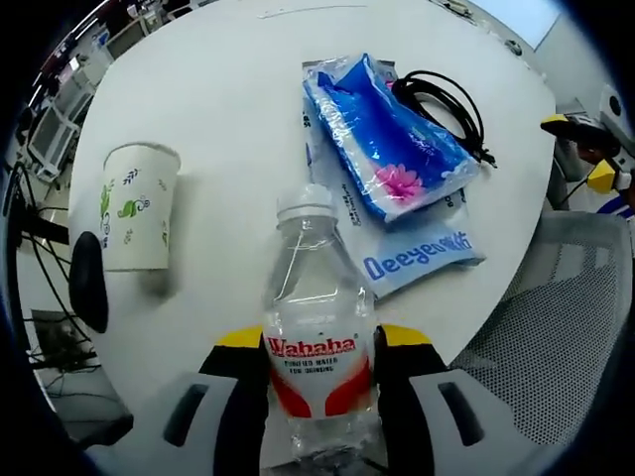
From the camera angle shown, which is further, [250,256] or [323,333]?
[250,256]

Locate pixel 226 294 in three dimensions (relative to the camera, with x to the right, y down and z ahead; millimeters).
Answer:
(-64, 39, 126)

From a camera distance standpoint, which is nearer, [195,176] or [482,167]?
[195,176]

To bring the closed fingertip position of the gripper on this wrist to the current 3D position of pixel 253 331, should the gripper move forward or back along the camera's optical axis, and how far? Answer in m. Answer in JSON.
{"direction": "back", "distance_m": 0.030}

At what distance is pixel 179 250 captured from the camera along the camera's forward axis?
0.424ft

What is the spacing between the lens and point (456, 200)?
0.14 m

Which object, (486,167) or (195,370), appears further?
(486,167)

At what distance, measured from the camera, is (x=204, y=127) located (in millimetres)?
154

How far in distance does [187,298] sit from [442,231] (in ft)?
0.62

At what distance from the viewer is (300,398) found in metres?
0.07

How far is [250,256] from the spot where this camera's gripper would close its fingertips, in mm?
59

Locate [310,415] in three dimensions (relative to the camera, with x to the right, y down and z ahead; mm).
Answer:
(-6, 85, 72)

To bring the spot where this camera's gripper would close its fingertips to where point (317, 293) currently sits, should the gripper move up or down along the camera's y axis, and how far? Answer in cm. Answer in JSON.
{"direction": "up", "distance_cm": 2.7}

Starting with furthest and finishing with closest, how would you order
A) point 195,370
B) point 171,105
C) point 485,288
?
point 171,105 > point 485,288 > point 195,370

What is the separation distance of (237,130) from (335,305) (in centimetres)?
16.1

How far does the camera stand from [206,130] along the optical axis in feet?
0.50

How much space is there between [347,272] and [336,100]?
0.12 m

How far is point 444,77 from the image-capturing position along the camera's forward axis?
0.15 meters

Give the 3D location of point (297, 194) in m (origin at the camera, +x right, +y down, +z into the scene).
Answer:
(-0.012, -0.019, 0.092)

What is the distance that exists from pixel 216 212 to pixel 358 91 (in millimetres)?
141

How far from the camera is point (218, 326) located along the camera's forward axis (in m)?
0.12

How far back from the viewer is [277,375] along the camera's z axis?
80mm

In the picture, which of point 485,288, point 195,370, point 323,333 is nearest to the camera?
point 323,333

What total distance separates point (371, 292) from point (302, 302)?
0.04 meters

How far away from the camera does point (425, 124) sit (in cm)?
11.0

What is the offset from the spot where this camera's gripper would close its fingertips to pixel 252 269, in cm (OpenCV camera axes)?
(-4.4, -2.9, 0.6)

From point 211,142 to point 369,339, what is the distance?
0.19 meters
